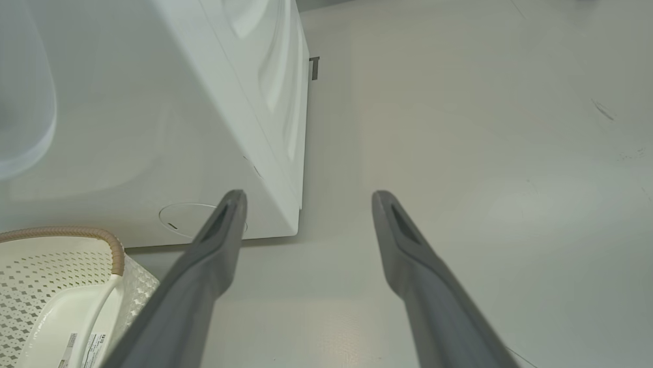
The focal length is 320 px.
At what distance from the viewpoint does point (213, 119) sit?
261 mm

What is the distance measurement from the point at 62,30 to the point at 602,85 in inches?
28.62

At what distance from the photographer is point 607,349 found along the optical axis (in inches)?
12.90

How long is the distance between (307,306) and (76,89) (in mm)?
342

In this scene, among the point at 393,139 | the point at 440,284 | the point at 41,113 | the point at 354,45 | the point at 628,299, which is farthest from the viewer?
the point at 354,45

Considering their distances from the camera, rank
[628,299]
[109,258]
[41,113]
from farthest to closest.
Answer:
[109,258], [628,299], [41,113]

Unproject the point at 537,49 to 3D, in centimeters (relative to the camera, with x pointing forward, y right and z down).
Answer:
(64.9, 40.1, -25.7)

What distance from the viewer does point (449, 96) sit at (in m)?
0.615

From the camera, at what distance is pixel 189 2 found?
219mm

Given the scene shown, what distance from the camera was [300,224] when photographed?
1.635 ft

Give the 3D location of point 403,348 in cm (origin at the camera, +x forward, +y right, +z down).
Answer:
(36.2, 8.6, 18.7)

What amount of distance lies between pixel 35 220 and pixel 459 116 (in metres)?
0.673

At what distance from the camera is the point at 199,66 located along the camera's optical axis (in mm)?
227

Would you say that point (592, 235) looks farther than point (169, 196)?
Yes

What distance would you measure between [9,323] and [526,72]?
0.956m

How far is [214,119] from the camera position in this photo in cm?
26.1

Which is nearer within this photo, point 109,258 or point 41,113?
point 41,113

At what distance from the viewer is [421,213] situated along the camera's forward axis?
0.470 metres

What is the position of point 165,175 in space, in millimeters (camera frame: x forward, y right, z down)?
(320, -170, -9)

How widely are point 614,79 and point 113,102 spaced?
0.728 meters

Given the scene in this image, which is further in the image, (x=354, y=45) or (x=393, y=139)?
(x=354, y=45)

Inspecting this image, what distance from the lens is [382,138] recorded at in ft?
1.908

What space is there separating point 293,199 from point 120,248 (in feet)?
0.729
